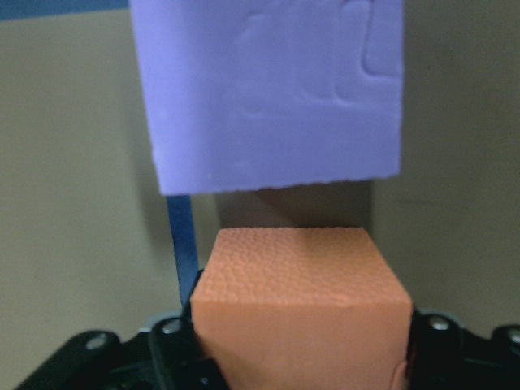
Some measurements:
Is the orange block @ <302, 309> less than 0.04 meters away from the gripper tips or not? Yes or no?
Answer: no
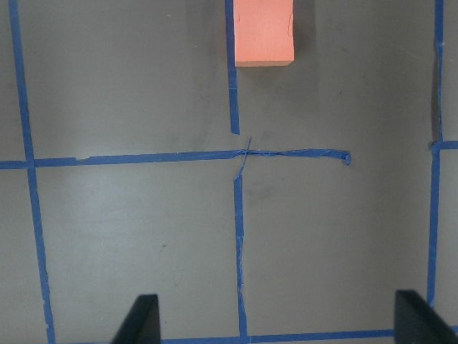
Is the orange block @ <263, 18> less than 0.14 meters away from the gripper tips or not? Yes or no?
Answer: no
